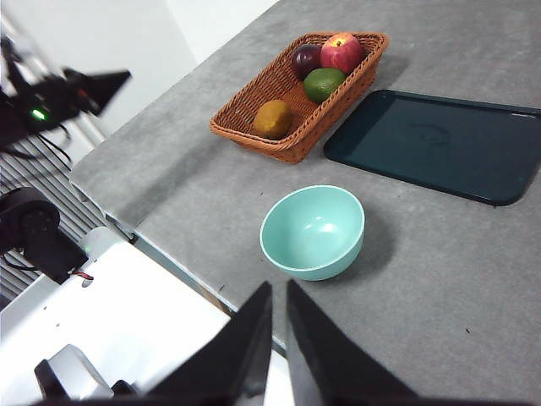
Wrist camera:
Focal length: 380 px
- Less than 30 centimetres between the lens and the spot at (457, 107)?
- no
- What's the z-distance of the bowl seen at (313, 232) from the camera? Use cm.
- Roughly 47.4 centimetres from the viewpoint.
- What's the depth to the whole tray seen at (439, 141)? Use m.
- Roughly 0.506 metres.
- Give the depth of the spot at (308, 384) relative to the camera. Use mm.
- I'd estimate 84 millimetres.
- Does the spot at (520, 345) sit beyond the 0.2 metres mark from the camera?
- yes
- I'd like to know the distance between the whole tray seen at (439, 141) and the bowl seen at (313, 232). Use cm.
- The distance is about 20.9 centimetres.
